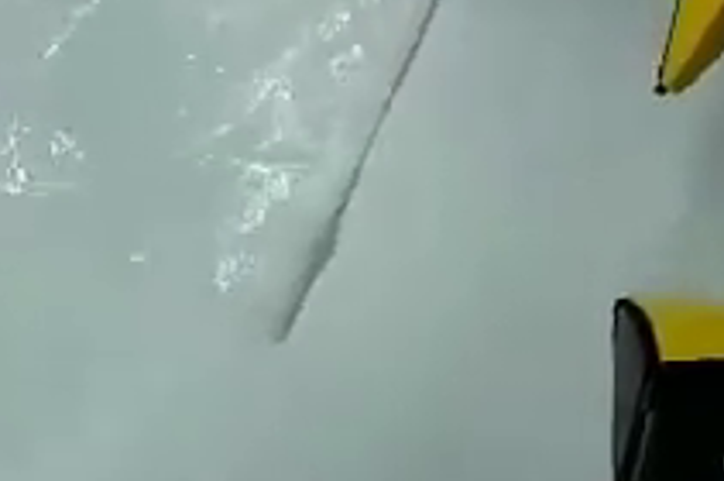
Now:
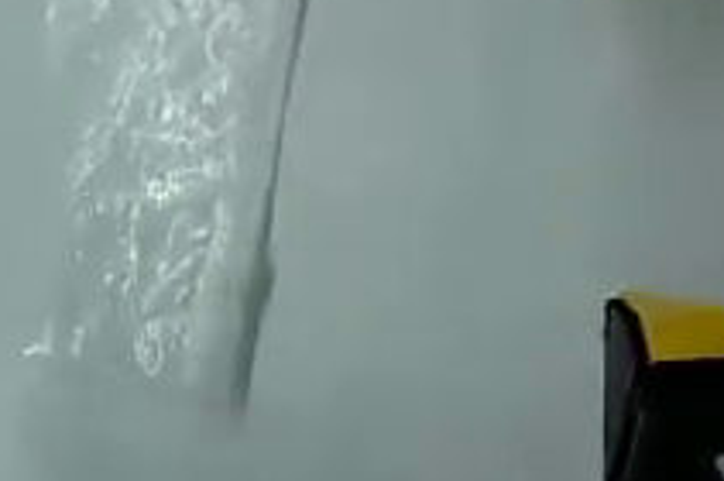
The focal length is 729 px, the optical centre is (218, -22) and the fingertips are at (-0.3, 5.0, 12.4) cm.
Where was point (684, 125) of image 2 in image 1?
[705, 226]
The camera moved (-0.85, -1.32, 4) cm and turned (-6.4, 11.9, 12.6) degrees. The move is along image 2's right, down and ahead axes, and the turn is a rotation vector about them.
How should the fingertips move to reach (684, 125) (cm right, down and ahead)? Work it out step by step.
Match in image 1: (705, 226)
Lens distortion: too large to triangulate
Depth by eye ≈ 15.2 cm
Right of the camera ≈ 11.6 cm
Down from the camera ≈ 3.7 cm
From the fingertips = (right, down, depth) − fingertips = (11.6, 3.7, 15.2) − (-0.3, 5.0, 12.4) = (11.9, -1.3, 2.8) cm
Between the fingers? no
